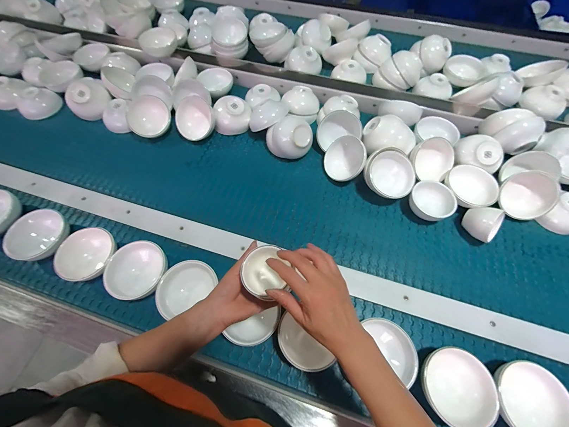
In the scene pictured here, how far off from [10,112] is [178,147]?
1.895ft

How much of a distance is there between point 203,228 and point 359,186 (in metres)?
0.402

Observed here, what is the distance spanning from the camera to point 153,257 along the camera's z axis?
534 mm

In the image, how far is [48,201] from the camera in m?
0.631

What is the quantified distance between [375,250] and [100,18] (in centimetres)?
133.6

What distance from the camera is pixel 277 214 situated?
60.4cm

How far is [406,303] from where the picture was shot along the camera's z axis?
1.691 feet

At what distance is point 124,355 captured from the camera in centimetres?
33.5

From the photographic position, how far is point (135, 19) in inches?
33.54

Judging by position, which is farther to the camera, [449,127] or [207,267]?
[449,127]

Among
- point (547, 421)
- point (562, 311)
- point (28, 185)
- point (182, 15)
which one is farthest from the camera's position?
point (182, 15)

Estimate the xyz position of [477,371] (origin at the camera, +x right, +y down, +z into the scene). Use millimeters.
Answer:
(331, 271, 423)

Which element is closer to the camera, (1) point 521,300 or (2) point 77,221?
(1) point 521,300

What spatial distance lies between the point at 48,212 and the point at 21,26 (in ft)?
2.633

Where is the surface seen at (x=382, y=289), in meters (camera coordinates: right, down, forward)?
(0.211, 0.164, 0.529)

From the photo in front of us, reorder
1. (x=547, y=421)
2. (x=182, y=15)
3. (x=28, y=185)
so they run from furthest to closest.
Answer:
(x=182, y=15) → (x=28, y=185) → (x=547, y=421)

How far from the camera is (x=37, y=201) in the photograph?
0.628 metres

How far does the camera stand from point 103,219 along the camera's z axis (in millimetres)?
601

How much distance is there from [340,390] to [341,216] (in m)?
0.353

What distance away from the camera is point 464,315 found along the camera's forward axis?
50.6 centimetres

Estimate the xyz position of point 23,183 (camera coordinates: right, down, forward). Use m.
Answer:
(-0.699, -0.081, 0.661)

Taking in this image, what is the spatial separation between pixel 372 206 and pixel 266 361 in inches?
16.57

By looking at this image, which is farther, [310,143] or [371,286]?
[310,143]
